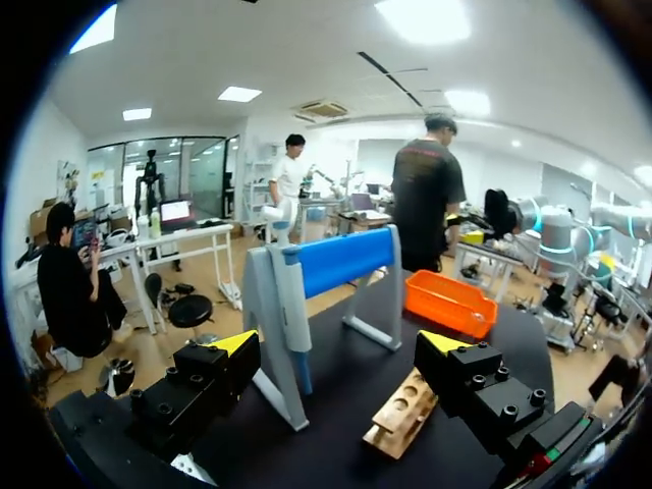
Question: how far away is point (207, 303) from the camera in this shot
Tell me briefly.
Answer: Point (207, 303) sits about 46.4 inches away.

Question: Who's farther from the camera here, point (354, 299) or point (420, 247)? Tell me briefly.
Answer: The more distant is point (420, 247).

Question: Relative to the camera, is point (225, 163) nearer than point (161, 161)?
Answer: no

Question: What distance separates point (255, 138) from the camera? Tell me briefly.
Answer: Maybe 156.8 inches.

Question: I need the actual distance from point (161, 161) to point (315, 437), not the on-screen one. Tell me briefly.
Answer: That's roughly 230.3 inches.

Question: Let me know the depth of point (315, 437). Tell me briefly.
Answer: It's about 9.6 inches away.

